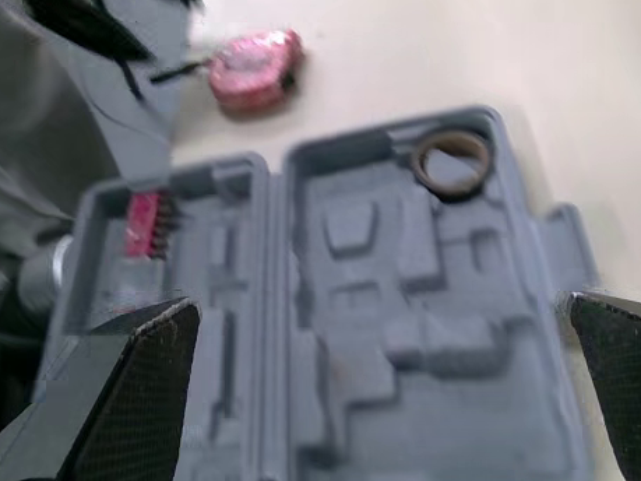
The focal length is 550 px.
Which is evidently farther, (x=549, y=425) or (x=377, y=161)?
(x=377, y=161)

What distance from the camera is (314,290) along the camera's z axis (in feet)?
0.902

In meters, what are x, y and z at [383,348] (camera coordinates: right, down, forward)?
(0.029, 0.049, 0.246)

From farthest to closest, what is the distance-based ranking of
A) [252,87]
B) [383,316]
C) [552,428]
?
[252,87] → [383,316] → [552,428]

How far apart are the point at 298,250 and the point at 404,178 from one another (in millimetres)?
70

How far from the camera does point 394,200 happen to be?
28.9cm

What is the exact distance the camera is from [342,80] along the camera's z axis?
359 mm

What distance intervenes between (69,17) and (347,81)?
16.9 cm

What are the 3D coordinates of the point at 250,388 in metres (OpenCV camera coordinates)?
(-0.031, 0.066, 0.241)

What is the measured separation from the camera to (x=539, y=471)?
8.06 inches

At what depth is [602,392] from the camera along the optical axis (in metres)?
0.089

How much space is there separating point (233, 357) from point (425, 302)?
0.095 metres

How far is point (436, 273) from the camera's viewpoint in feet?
0.829

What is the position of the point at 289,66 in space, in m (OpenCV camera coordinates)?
(-0.020, -0.114, 0.365)

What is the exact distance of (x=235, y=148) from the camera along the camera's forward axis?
35.4 centimetres

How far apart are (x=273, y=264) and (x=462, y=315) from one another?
0.317 ft

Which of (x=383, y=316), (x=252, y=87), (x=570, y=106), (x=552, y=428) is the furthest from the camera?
(x=252, y=87)

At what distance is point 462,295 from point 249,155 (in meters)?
0.143

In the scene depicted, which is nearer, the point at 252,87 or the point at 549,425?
the point at 549,425

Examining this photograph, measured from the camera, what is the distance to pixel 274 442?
22.7 cm

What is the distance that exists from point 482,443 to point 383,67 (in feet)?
0.786

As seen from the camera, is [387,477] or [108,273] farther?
[108,273]

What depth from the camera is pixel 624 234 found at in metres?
0.256
